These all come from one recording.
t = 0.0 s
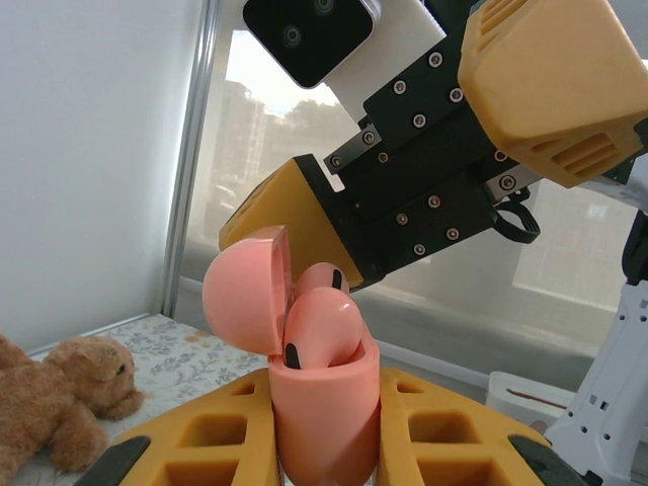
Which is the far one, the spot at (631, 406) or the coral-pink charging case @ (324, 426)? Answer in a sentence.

That's the spot at (631, 406).

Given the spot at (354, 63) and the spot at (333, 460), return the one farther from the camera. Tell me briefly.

Looks like the spot at (354, 63).

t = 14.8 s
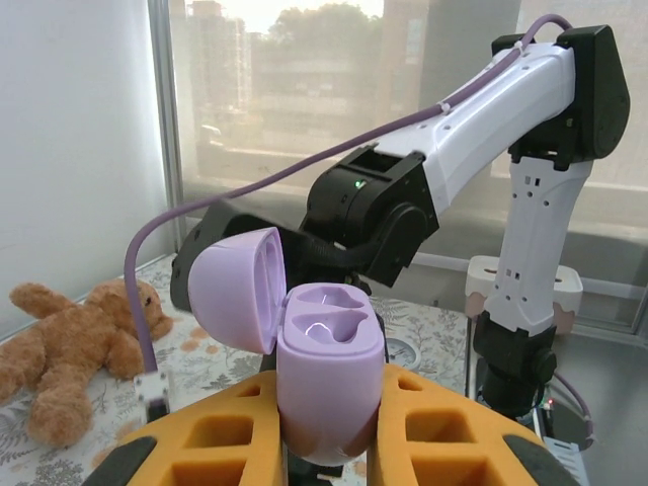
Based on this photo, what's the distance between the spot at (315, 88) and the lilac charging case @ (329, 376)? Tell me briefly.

Just about 86.0 centimeters.

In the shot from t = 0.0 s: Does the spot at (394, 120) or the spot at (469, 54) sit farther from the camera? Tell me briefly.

Farther: the spot at (394, 120)

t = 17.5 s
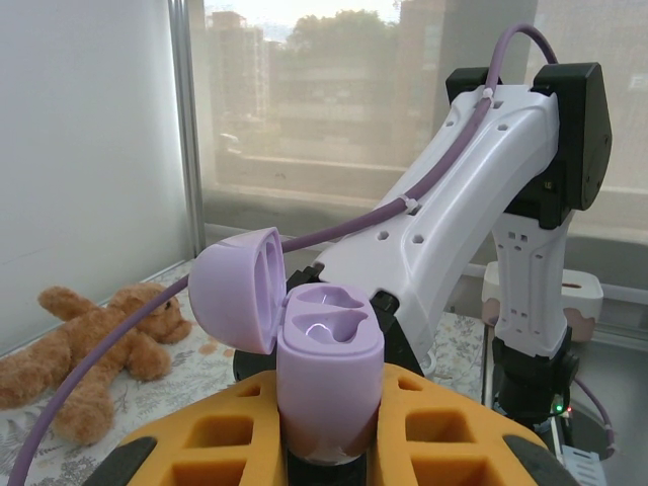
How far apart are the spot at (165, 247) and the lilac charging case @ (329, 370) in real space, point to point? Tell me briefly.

102.0 centimeters

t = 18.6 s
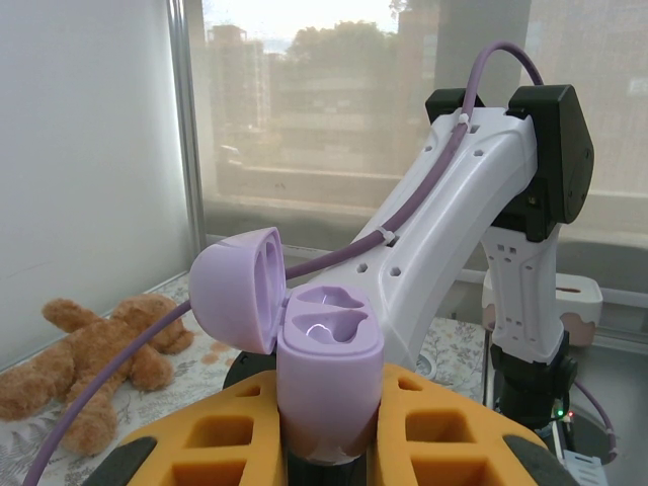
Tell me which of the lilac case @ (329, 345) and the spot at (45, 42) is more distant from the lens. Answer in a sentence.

The spot at (45, 42) is more distant.

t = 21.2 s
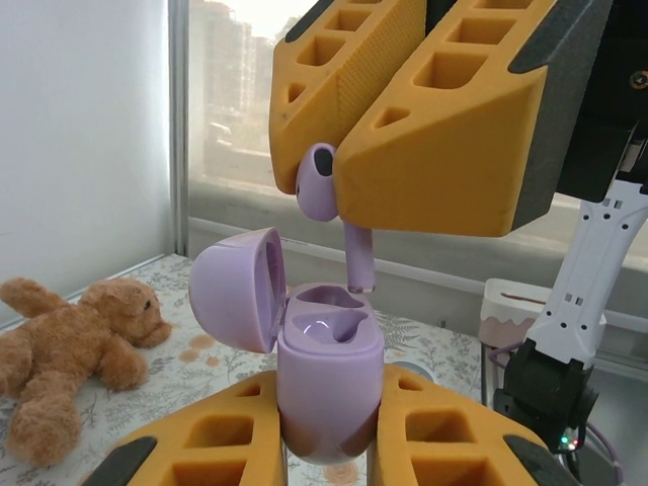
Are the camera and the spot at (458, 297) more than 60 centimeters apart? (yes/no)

yes

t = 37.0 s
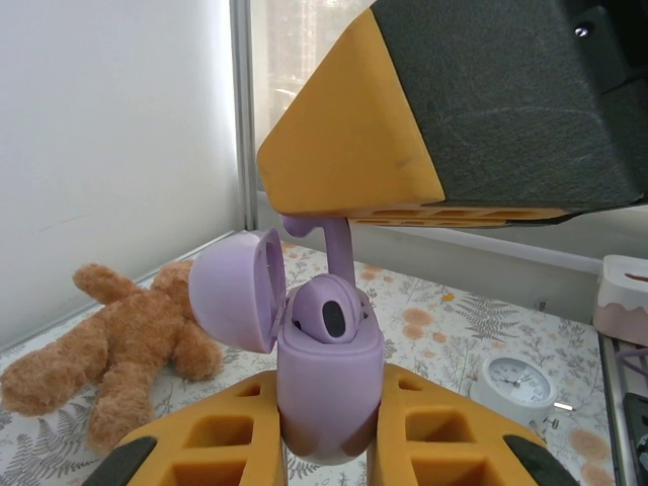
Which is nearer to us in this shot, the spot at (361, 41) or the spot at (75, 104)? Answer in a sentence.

The spot at (361, 41) is closest.

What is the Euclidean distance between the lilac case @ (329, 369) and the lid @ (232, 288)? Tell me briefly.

About 2.2 centimeters, straight-line.

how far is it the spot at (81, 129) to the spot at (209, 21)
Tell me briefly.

Roughly 33.4 centimeters.

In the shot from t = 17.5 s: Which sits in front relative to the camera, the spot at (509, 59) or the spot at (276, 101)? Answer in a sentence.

The spot at (509, 59) sits closer.

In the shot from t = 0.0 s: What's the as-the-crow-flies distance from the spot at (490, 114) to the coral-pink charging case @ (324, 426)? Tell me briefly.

Somewhere around 6.1 centimeters.

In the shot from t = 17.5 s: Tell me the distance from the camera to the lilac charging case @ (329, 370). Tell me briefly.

About 6.6 centimeters from the camera.

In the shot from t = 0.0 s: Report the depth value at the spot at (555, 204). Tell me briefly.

Estimated at 71.8 centimeters.

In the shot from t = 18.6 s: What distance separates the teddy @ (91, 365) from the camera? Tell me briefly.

Estimated at 54.7 centimeters.

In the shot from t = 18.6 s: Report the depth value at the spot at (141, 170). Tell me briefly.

90.5 centimeters.

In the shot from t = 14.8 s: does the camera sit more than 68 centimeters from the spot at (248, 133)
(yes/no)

yes

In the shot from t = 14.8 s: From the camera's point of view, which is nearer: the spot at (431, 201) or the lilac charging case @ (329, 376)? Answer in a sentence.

That's the lilac charging case @ (329, 376).

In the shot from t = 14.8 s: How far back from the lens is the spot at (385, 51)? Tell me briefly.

78.1 centimeters from the camera.

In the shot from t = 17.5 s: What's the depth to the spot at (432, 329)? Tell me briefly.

Around 20.5 centimeters.

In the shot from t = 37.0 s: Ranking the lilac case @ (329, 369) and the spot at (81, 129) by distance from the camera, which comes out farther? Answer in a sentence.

The spot at (81, 129) is the more distant one.

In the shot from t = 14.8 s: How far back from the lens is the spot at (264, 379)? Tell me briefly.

8.5 centimeters, roughly.

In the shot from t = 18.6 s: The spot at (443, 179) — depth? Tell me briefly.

23.6 centimeters or so.

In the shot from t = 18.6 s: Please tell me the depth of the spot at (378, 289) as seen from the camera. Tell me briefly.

Approximately 20.2 centimeters.

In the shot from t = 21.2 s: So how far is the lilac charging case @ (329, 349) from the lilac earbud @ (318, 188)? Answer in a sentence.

I get 3.1 centimeters.

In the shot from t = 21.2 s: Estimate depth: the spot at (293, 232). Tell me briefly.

Close to 94.9 centimeters.

